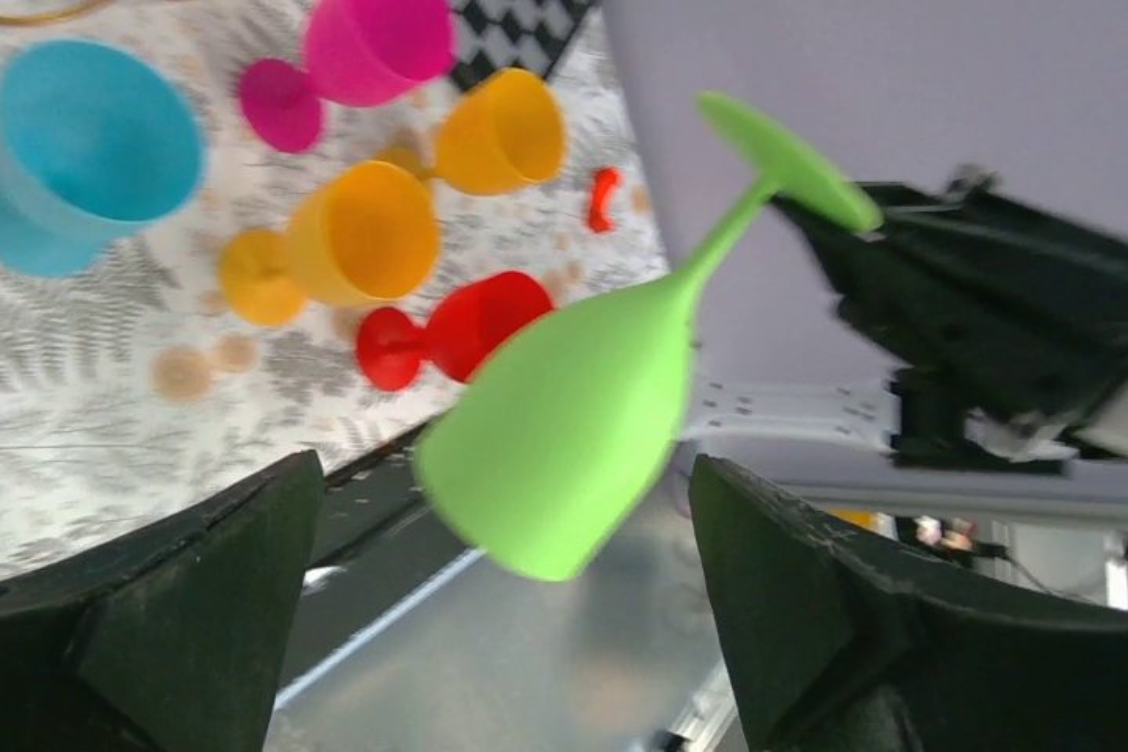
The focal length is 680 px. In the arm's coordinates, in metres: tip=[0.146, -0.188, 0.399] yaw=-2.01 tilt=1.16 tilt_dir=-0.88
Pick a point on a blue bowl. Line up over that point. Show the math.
Blue bowl: at (96, 141)
Going straight down, the gripper lands at: (89, 456)
Gap right in the image: about -0.028 m
Gap up in the image: about 0.167 m
Image right, in the arm's axes = (cos(yaw), sin(yaw)) = (cos(-2.01), sin(-2.01)) = (-0.425, -0.905)
Image up, in the arm's axes = (-sin(yaw), cos(yaw)) = (0.905, -0.425)
Move = gap right * image right + gap up * image up = -0.028 * (-0.425, -0.905) + 0.167 * (0.905, -0.425) = (0.163, -0.046) m
Goal = tip + move = (0.146, -0.188) + (0.163, -0.046) = (0.309, -0.234) m
Distance to move = sqrt(0.163^2 + (-0.046)^2) = 0.169 m
Lined up to begin with (within 0.02 m)? 0.169 >= 0.02, so no
